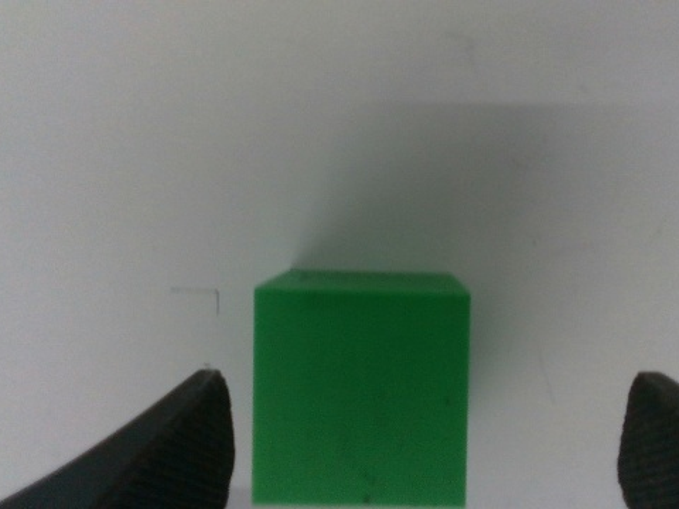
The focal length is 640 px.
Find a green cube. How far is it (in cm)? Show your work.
Position in the image: (360, 390)
Edges: (253, 386), (467, 390)
Apparent size = sqrt((467 - 253)^2 + (390 - 386)^2) = 214 px
Physical size: about 4.9 cm
Depth = focal length * physical size / apparent size = 640 * 4.9 / 214 = 14.7 cm
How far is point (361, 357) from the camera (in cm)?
14.6
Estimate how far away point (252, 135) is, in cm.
18.6
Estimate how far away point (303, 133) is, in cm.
18.7
